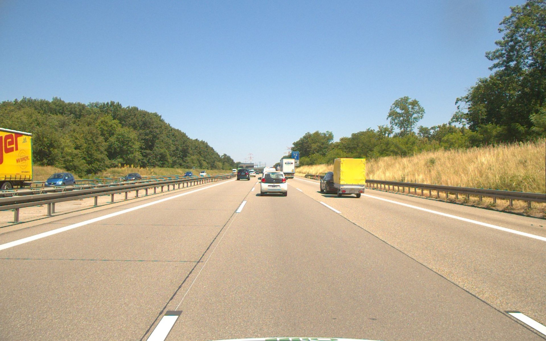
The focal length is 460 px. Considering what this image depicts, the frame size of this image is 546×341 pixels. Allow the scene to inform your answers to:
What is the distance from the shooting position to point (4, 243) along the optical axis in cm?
929

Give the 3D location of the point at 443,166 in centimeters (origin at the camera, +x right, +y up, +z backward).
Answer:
(1261, 9, -3480)

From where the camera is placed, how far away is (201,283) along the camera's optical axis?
634 centimetres

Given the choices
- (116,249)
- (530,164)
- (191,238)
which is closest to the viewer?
(116,249)

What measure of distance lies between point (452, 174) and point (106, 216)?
23360 millimetres

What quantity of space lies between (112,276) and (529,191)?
19461 mm

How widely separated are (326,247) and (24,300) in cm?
563

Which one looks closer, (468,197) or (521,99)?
(468,197)

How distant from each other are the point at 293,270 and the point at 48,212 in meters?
12.2

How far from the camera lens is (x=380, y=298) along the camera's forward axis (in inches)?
220

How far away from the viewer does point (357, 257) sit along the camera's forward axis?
822cm

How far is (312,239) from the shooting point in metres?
10.4

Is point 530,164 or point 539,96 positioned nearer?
point 530,164

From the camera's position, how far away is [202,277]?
665cm

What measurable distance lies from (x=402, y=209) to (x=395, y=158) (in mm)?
39110

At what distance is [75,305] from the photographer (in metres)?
5.22

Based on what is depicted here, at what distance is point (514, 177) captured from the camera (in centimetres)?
2240

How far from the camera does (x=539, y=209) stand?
17.5m

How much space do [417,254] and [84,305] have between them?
233 inches

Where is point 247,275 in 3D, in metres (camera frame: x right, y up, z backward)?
(-0.45, -1.53, -6.83)

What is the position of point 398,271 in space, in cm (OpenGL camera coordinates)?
(188, -153, -710)

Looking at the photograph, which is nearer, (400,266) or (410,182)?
(400,266)

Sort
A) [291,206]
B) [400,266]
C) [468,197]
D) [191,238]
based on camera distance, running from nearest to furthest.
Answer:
[400,266] → [191,238] → [291,206] → [468,197]
